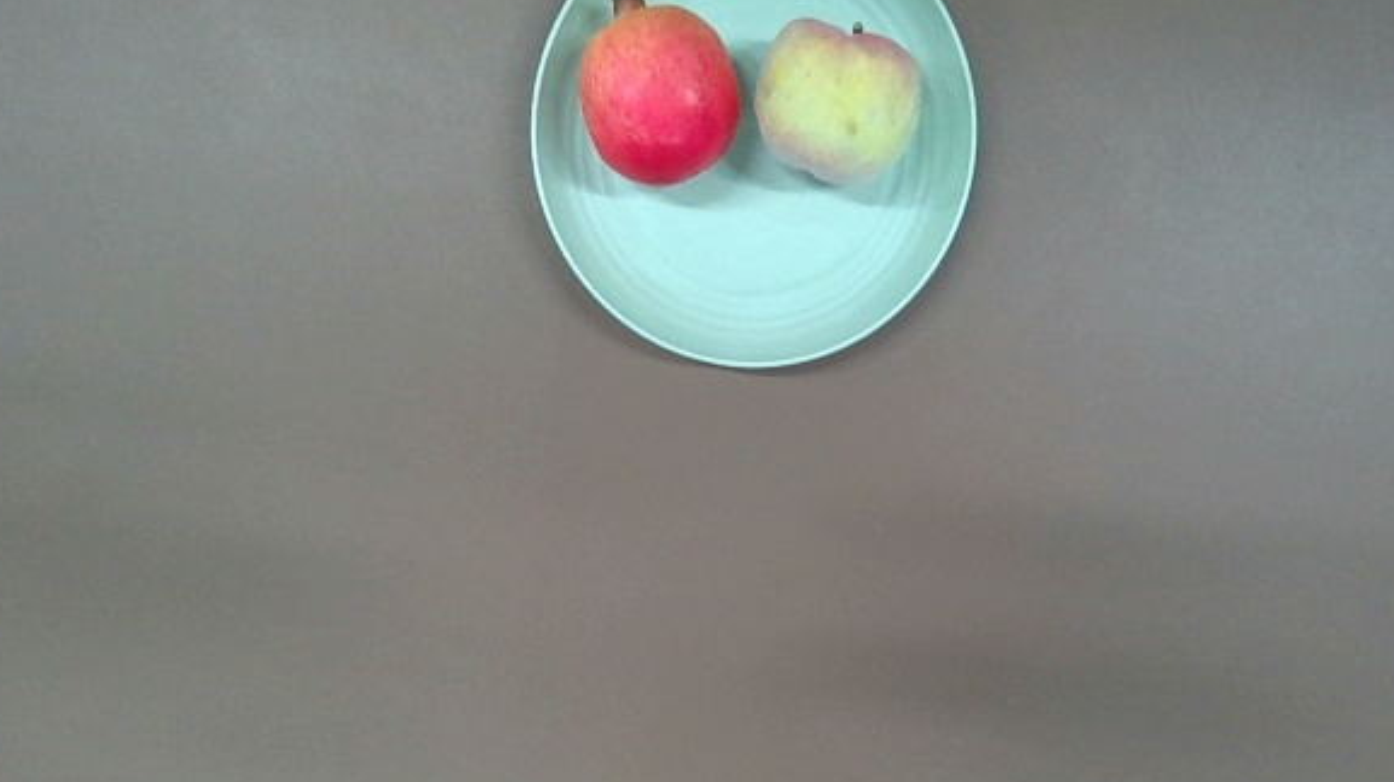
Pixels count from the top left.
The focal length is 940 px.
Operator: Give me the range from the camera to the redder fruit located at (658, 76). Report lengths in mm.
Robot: Roughly 422 millimeters.
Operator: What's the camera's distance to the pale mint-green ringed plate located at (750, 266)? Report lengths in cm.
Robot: Roughly 50.4 centimeters.
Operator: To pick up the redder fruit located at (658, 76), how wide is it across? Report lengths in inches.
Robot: That'd be about 3.1 inches.
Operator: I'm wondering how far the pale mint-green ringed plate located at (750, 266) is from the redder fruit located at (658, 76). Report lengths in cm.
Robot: Best guess: 11.2 centimeters.
